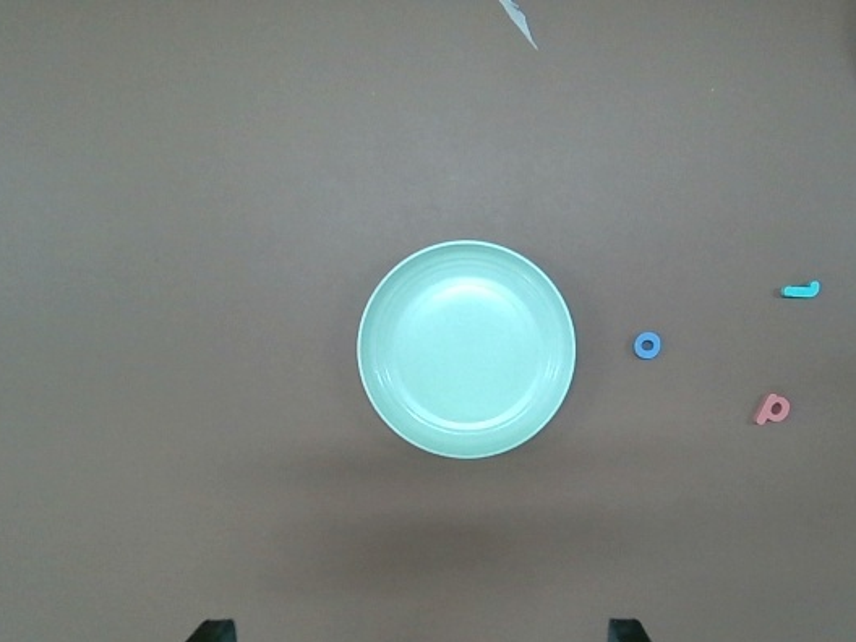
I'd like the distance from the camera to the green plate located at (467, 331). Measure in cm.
~58.2 centimeters
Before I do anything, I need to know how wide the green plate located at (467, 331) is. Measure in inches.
~7.7 inches
